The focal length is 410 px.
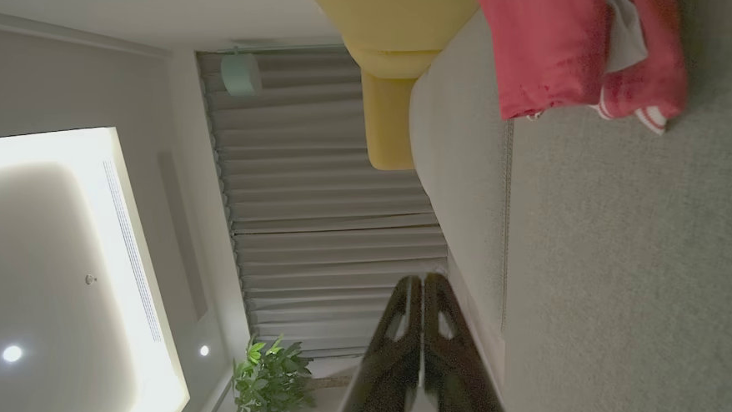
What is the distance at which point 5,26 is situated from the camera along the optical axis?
2.15 m

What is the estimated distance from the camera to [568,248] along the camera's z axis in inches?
9.24

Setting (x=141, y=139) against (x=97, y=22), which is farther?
(x=141, y=139)

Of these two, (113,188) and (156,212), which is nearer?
(113,188)

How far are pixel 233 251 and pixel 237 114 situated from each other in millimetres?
1256

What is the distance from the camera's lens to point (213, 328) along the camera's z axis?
162.66 inches

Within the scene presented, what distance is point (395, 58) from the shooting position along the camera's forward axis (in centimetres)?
167.3

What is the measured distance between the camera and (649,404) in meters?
0.16

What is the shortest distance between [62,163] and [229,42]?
1.44 m

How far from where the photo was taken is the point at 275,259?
4.12 m

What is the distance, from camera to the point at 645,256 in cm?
16.1

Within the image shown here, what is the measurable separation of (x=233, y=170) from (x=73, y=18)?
1.78 m

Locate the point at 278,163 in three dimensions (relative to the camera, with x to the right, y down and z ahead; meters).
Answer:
(-0.781, -0.368, 3.914)

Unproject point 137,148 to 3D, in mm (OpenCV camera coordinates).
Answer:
(-1683, -415, 3325)

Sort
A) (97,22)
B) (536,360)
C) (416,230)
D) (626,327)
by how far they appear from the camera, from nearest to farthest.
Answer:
(626,327) → (536,360) → (97,22) → (416,230)

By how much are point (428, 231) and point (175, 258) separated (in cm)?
223.7

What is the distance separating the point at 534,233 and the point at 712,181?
0.17 meters

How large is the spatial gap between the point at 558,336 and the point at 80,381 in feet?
10.47

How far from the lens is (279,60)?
3.73 meters

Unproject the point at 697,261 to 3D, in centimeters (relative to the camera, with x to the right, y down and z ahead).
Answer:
(11.9, 1.9, 13.3)

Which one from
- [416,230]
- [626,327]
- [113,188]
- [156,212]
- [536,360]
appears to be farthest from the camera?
[416,230]

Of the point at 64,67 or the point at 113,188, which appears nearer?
the point at 64,67

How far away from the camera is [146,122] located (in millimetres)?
3461
